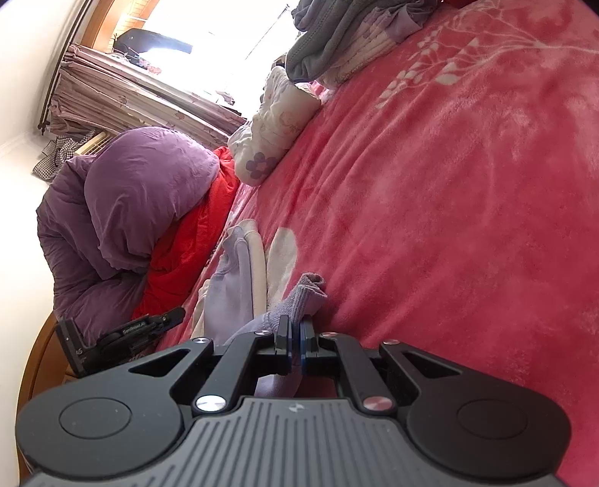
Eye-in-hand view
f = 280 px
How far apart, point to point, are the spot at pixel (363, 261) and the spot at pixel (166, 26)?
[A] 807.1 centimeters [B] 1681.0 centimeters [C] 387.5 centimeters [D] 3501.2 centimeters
C
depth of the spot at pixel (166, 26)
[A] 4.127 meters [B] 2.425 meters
B
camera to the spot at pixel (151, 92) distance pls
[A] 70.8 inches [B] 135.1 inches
A
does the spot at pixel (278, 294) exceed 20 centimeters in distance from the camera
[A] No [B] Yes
B
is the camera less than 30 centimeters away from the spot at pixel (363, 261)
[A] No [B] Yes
B
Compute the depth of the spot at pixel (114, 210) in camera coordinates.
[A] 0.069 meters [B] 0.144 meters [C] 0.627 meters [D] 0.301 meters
C
